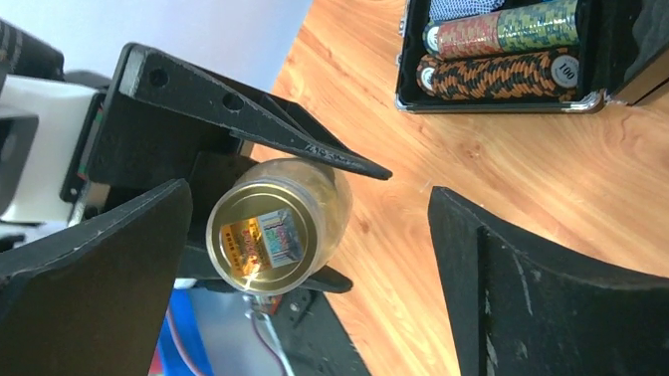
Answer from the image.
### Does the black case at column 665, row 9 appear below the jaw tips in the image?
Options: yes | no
no

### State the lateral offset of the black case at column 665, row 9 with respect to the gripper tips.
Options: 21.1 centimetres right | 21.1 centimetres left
21.1 centimetres right

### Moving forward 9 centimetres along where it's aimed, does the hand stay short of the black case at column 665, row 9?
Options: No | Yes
Yes

